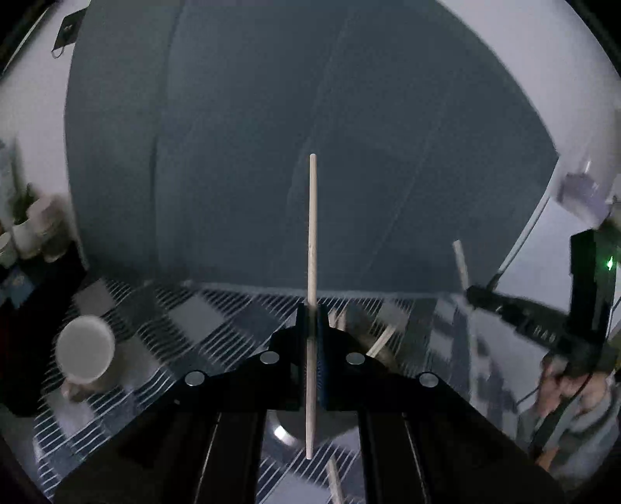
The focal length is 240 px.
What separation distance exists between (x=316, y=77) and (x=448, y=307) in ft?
2.23

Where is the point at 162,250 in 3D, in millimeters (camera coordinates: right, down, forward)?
(-252, -5, 357)

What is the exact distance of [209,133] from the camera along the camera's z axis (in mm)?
264

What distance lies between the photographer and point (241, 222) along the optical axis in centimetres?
35.9

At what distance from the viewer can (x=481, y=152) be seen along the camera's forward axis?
35.2 centimetres

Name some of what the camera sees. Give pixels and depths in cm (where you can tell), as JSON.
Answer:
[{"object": "dark utensil cup", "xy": [333, 423]}, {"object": "white mug", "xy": [85, 349]}, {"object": "blue-and-white patterned tablecloth", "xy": [217, 325], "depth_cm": 37.4}, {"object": "grey-blue wall panel", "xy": [310, 116], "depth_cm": 27.6}, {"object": "pale wooden chopstick", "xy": [311, 232]}]

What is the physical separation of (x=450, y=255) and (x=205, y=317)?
56.2 centimetres

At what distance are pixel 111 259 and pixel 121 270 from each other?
30 mm

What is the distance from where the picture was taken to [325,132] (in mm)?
294

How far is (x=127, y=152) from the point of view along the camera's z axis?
243 mm

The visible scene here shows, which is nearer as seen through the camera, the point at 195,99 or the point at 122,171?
the point at 195,99

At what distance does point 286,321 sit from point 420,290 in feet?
1.26

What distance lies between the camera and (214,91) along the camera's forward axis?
229 millimetres

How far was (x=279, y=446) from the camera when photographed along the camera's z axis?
24.7cm

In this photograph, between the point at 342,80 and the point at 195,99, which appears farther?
the point at 342,80

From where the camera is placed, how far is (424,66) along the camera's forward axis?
0.24 m

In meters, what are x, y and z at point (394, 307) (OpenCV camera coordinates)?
(0.210, 0.134, 0.553)

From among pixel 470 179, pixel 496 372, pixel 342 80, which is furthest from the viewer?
pixel 496 372
